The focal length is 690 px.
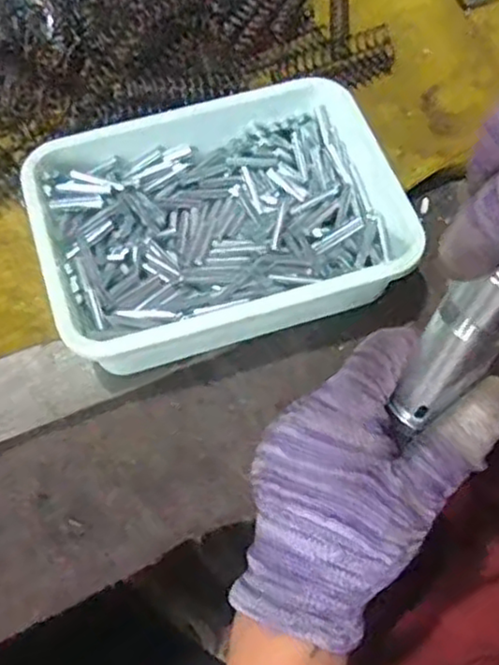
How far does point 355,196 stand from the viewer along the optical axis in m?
0.360

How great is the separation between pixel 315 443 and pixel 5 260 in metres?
0.204

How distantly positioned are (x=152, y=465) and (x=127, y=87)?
20.9 centimetres

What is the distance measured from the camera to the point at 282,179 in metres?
0.379

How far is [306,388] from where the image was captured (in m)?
0.331

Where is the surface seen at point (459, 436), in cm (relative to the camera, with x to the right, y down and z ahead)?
(7.5, 3.7, 24.4)

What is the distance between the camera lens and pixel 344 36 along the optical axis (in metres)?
0.431

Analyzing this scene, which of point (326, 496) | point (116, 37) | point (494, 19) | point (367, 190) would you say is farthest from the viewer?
point (494, 19)

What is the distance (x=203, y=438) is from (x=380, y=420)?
9.9 cm

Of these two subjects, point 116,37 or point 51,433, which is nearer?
point 51,433

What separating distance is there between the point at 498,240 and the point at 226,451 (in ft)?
0.568

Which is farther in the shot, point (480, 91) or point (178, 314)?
point (480, 91)

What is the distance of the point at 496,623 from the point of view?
1.470 feet

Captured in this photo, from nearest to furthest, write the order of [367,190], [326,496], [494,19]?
[326,496]
[367,190]
[494,19]

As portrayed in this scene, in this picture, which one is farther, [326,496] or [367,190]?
[367,190]

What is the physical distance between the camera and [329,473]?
25.1 cm

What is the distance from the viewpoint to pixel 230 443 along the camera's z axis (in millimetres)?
323

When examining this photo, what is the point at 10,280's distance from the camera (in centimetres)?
35.7

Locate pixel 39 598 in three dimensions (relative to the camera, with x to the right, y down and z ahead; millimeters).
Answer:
(-92, 117, 297)

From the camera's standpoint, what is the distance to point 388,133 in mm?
404

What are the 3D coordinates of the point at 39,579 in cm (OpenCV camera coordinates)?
(-9.2, 10.8, 29.6)

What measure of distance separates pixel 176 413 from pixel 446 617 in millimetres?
264

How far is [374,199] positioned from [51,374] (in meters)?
0.183
